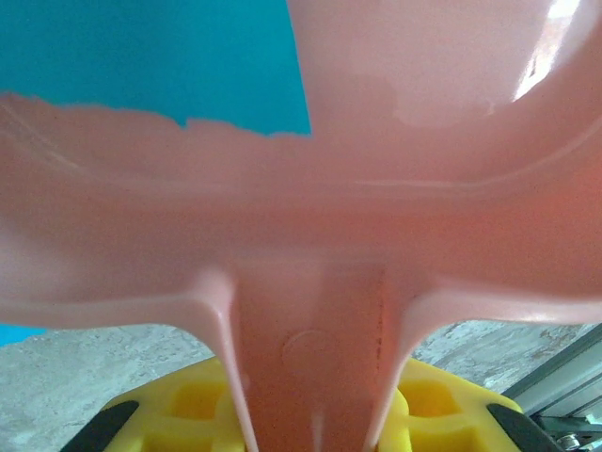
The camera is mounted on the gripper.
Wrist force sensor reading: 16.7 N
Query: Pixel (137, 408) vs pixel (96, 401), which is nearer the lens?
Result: pixel (137, 408)
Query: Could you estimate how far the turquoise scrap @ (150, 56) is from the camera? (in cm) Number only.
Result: 7.0
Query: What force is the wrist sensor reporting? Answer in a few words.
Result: 16.7 N
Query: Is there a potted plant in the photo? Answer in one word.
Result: No
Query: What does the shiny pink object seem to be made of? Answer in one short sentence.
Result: It seems to be made of smooth plastic.
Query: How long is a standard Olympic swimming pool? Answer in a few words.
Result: 50 metres
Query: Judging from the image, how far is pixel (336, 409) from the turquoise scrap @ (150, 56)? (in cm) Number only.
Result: 7.3
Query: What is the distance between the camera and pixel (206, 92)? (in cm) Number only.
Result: 7.4
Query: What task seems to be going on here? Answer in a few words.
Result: Collecting scraps with a dustpan
